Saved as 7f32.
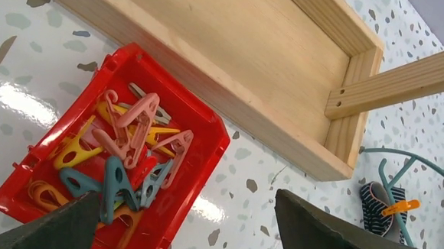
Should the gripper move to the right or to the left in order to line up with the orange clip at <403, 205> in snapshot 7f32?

Right

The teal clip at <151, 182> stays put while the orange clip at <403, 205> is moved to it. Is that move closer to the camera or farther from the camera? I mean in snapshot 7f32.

Closer

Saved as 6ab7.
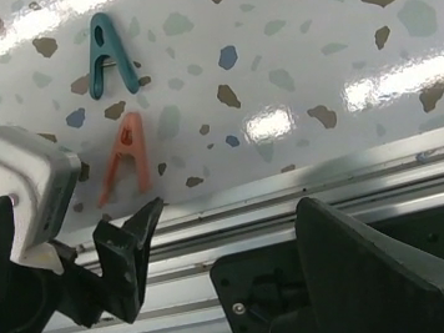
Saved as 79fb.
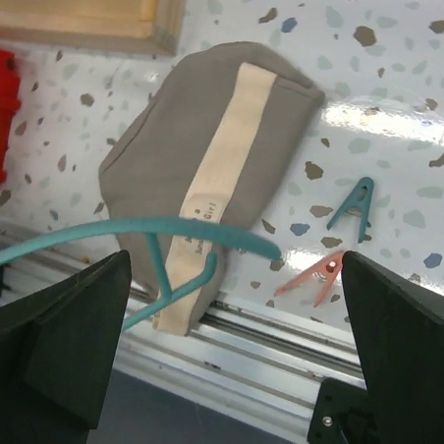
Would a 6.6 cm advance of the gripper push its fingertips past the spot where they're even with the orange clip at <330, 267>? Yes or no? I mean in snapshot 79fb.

No

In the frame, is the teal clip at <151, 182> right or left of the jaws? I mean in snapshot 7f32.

Left

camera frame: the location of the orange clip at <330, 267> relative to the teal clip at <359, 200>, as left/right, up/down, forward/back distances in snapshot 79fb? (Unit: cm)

Left 2.1 cm, then down 6.2 cm, then forward 1.9 cm

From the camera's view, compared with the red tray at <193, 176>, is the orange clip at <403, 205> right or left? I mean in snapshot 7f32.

Right

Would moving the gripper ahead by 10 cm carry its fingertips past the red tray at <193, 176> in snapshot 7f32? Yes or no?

Yes

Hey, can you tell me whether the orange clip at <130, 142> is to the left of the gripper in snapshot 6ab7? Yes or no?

Yes

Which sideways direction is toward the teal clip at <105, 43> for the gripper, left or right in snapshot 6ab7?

Left

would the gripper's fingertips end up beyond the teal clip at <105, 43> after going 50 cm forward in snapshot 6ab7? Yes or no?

Yes

